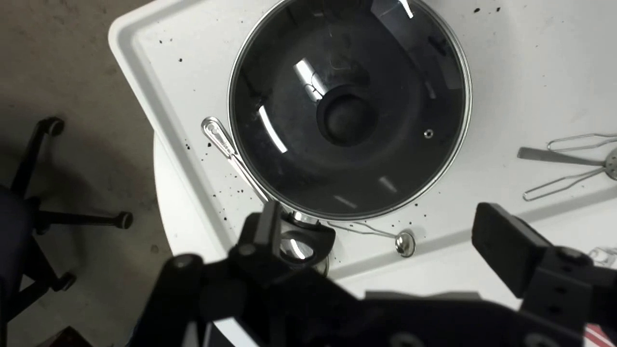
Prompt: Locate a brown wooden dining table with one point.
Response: I can't find the brown wooden dining table in this picture.

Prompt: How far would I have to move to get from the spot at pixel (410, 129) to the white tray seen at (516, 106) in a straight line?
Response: 14.6 cm

